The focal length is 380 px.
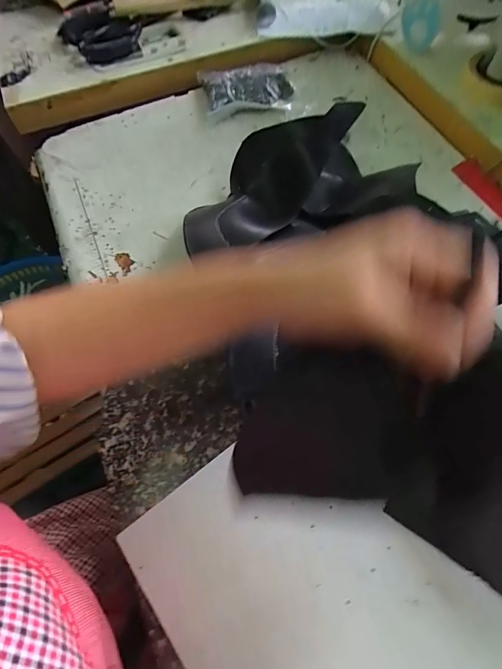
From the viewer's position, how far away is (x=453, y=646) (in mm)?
242

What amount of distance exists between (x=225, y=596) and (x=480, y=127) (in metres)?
0.561

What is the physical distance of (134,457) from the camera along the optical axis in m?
0.327

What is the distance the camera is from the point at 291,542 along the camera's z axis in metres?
0.270

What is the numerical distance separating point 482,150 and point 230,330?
42.2 cm

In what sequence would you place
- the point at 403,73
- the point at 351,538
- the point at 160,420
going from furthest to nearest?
the point at 403,73
the point at 160,420
the point at 351,538

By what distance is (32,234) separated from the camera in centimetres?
131.9

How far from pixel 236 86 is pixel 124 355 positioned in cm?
43.7

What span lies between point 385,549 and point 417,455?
0.327ft

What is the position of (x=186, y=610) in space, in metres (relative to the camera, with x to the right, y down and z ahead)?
(-0.044, 0.188, 0.258)

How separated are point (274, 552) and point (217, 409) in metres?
0.123

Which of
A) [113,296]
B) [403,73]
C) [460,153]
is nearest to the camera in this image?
[113,296]

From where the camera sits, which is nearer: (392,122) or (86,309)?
(86,309)

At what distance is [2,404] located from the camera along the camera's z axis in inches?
8.86

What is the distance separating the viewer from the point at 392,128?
49.6 cm

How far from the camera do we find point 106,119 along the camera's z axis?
1.807ft

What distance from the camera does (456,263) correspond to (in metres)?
0.171

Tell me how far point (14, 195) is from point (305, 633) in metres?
1.340

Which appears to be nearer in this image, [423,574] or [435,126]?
[423,574]

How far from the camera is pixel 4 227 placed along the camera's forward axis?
1.340m

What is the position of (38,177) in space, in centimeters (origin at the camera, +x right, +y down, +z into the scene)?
(-30.5, -22.6, 54.5)

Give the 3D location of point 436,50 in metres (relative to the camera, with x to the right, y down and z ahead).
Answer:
(0.254, -0.390, 0.521)
